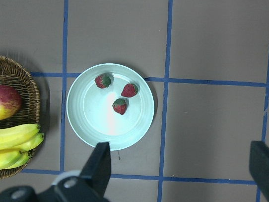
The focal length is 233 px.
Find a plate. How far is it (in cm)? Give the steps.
Pixel: (89, 121)
Opposite edges: (66, 97), (153, 115)
Apparent size = sqrt((153 - 66)**2 + (115 - 97)**2) = 89 px
Real size ~ 20.1 cm
Distance = focal length * real size / apparent size = 233 * 20.1 / 89 = 52.6 cm
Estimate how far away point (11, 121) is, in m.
0.54
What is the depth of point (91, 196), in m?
0.09
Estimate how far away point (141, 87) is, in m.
0.53
